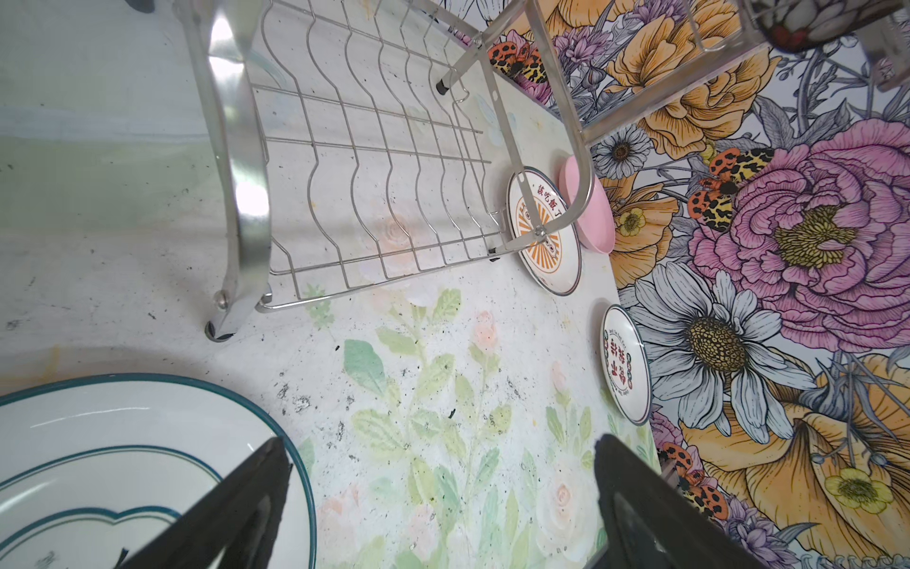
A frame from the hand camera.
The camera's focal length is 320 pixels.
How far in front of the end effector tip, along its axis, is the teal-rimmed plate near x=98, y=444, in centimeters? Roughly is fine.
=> 5 centimeters
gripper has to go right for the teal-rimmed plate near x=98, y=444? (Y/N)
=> N
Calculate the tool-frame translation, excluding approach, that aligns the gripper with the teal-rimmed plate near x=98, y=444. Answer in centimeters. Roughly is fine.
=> left: 18 centimeters, down: 6 centimeters
